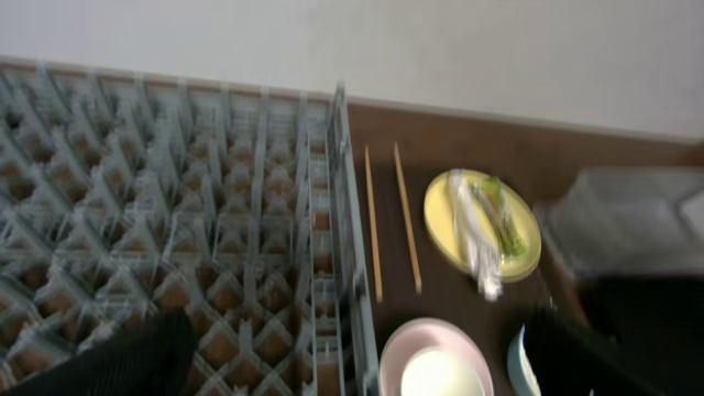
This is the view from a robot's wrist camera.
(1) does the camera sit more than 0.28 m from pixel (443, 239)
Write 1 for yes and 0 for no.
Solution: 1
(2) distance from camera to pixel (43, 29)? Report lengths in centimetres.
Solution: roughly 51.5 cm
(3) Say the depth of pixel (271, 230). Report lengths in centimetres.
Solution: roughly 45.4 cm
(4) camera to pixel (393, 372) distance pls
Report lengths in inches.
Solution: roughly 14.8 in
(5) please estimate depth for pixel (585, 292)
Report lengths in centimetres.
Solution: roughly 51.3 cm
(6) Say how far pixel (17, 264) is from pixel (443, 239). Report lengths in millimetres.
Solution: roughly 499 mm
